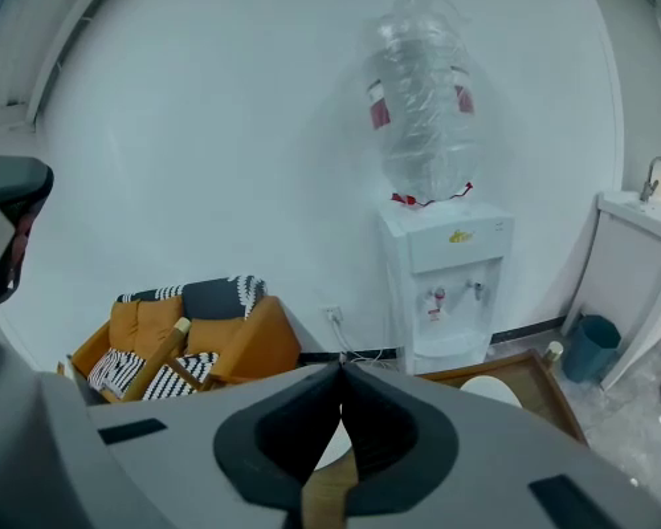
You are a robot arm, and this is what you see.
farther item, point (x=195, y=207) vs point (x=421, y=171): point (x=195, y=207)
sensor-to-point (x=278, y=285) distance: 0.91 m
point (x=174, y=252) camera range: 0.94 m
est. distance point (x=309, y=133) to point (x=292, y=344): 0.94 m
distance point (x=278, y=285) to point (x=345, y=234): 0.40 m
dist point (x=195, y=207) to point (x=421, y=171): 0.90 m
